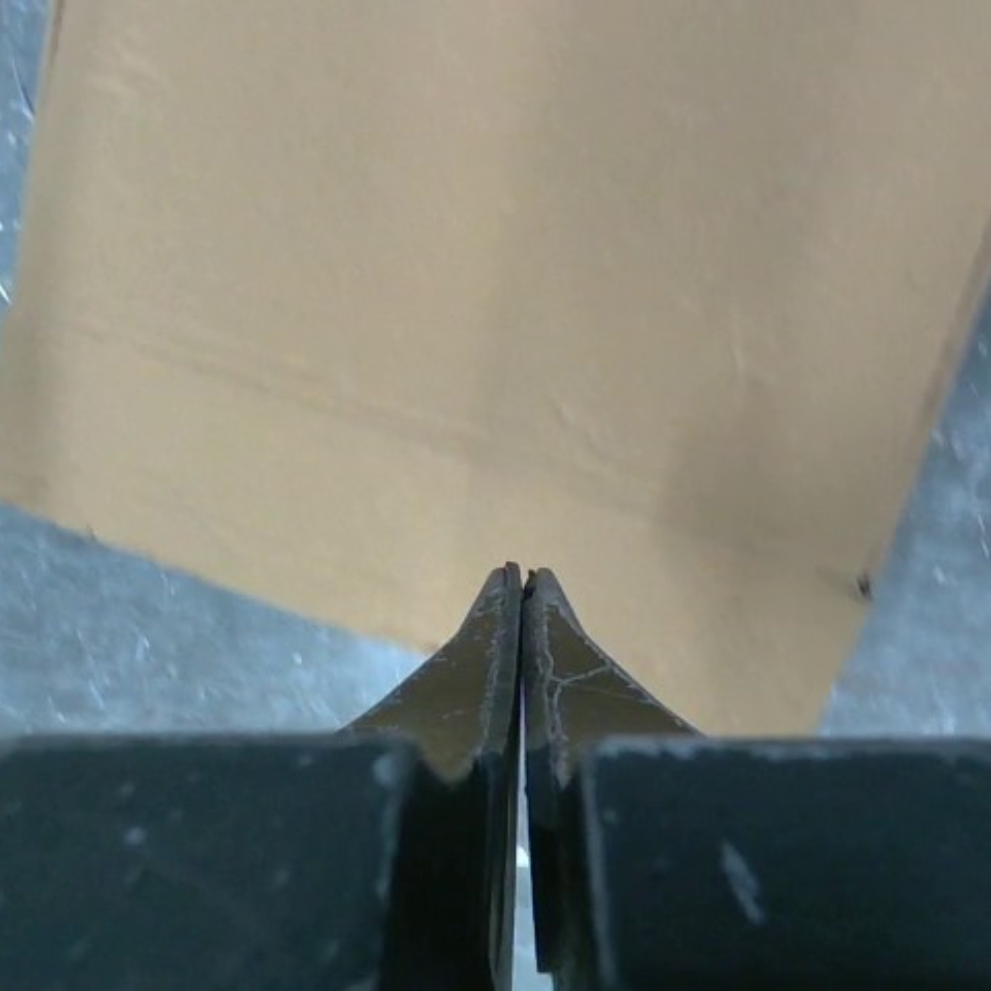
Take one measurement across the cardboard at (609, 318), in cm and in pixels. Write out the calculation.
Physical span ≈ 25.4 cm
Opposite edges: (25, 224), (950, 374)
Apparent span = sqrt((950 - 25)^2 + (374 - 224)^2) = 937 px
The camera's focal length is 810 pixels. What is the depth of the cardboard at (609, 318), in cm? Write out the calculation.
Distance from the camera = focal length * physical span / apparent span = 810 * 25.4 / 937 = 22.0 cm
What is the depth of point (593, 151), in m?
0.19
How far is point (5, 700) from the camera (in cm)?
35.3
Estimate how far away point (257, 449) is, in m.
0.23
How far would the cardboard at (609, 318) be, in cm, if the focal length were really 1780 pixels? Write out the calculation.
Distance from the camera = focal length * physical span / apparent span = 1780 * 25.4 / 937 = 48.3 cm
